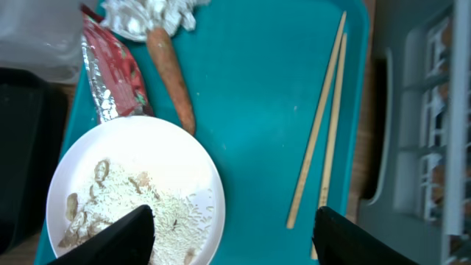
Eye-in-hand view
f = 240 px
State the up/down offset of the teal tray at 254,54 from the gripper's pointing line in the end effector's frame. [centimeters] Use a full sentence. In the wrist view, the vertical jog that puts the tool tip in line with the teal tray at 254,54 is 3.9 cm up.
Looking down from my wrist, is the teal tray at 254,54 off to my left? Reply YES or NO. NO
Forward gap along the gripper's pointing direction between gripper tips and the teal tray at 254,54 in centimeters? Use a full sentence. In the pointing direction, the distance still to close between the jaws and the teal tray at 254,54 is 21.0 cm.
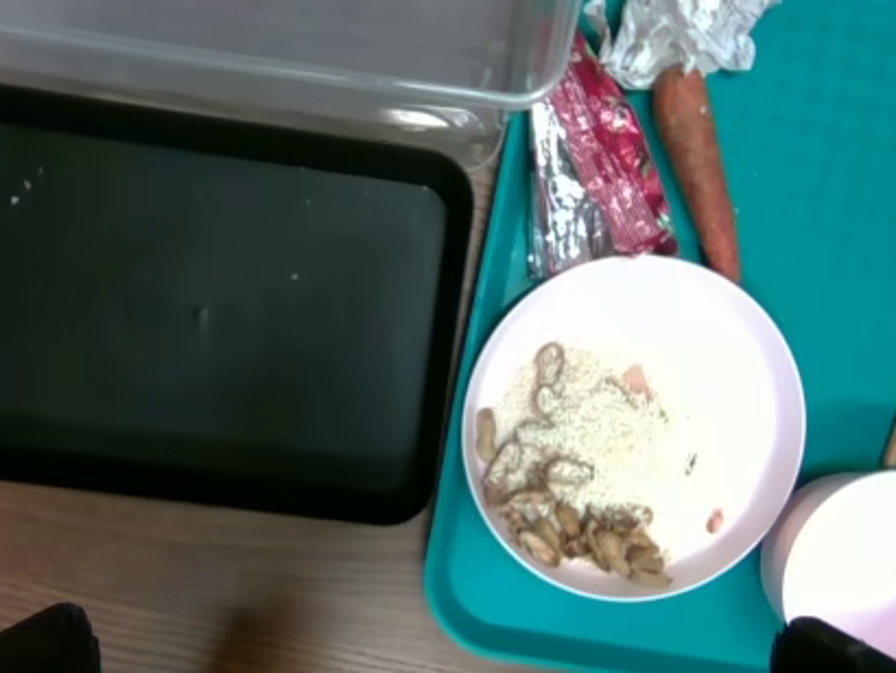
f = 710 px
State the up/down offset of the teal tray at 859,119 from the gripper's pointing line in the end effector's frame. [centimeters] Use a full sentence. In the wrist view, the vertical jog that puts the tool tip in line with the teal tray at 859,119 is 3.8 cm up.
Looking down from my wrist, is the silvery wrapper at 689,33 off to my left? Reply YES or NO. NO
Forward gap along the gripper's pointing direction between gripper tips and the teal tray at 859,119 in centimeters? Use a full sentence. In the pointing direction, the distance still to close between the jaws and the teal tray at 859,119 is 34.7 cm.
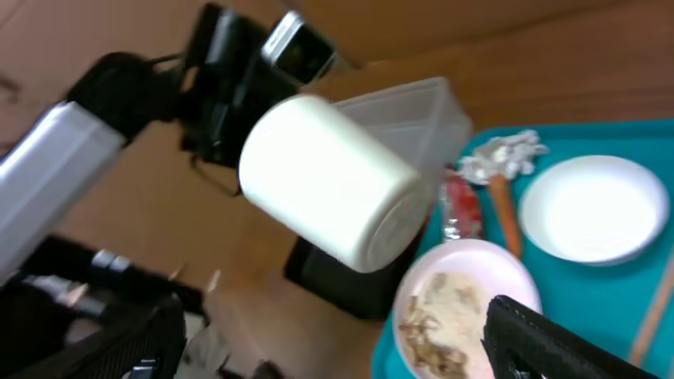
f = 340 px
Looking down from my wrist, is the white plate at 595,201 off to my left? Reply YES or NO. NO
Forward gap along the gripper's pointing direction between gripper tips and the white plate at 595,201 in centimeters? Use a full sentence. In the pointing direction, the distance still to close between the jaws and the white plate at 595,201 is 25.9 cm.
